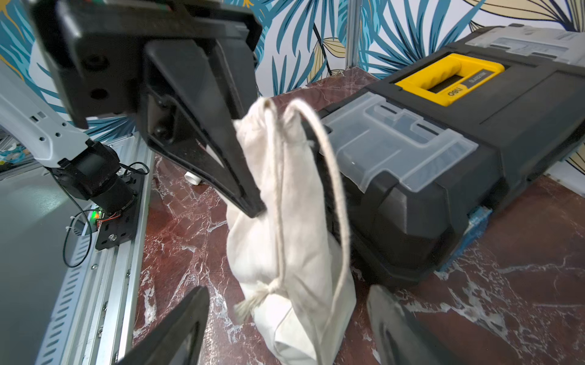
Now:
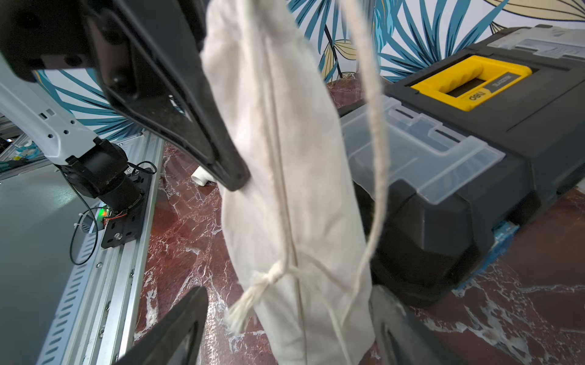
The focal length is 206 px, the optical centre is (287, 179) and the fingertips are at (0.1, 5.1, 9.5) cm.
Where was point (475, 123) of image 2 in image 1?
[452, 117]
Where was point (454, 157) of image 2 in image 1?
[433, 149]
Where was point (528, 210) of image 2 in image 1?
[500, 195]
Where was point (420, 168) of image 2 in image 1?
[402, 159]
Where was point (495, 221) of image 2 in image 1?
[470, 206]
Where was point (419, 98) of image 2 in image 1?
[402, 94]
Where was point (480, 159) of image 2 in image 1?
[456, 150]
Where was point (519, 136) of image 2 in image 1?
[491, 128]
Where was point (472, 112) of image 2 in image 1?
[450, 106]
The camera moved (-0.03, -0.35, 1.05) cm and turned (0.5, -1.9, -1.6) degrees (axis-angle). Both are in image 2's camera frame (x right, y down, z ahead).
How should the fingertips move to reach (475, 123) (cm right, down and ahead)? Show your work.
Match in image 1: (452, 117)
Lens distortion: small
Corrected for the turn = (452, 117) rotated by (-0.5, 1.9, 1.6) degrees = (465, 122)
Shift in x = 465 − 475 = -10 px
Pixels from centre = 465 − 287 = 178 px
Depth = (focal length × move right − pixels from centre × move ahead) ÷ shift = (206 × (-0.03) − 178 × 1.05) ÷ (-10) = (-6.18 − 186.9) ÷ (-10) = -193.08 ÷ (-10) = 19.3 cm
Right of the camera ≈ 17.7 cm
Down from the camera ≈ -4.9 cm
Offset = (right, down, depth) − fingertips = (17.7, -4.9, 19.3) − (0.1, 5.1, 9.5) = (17.6, -10.0, 9.8) cm
Between the fingers? no
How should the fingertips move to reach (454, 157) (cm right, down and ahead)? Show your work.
Match in image 1: (433, 149)
Lens distortion: small
Corrected for the turn = (433, 149) rotated by (-0.5, 1.9, 1.6) degrees = (444, 154)
Shift in x = 444 − 454 = -10 px
Pixels from centre = 444 − 287 = 157 px
Depth = (focal length × move right − pixels from centre × move ahead) ÷ shift = (206 × (-0.03) − 157 × 1.05) ÷ (-10) = (-6.18 − 164.85) ÷ (-10) = -171.03 ÷ (-10) = 17.1 cm
Right of the camera = (x − centre x) × depth ÷ focal length = (454 − 287) × 17.1 ÷ 206 = 13.9 cm
Down from the camera = (y − centre y) × depth ÷ focal length = (157 − 179) × 17.1 ÷ 206 = -1.8 cm
Offset = (right, down, depth) − fingertips = (13.9, -1.8, 17.1) − (0.1, 5.1, 9.5) = (13.8, -6.9, 7.6) cm
Between the fingers? no
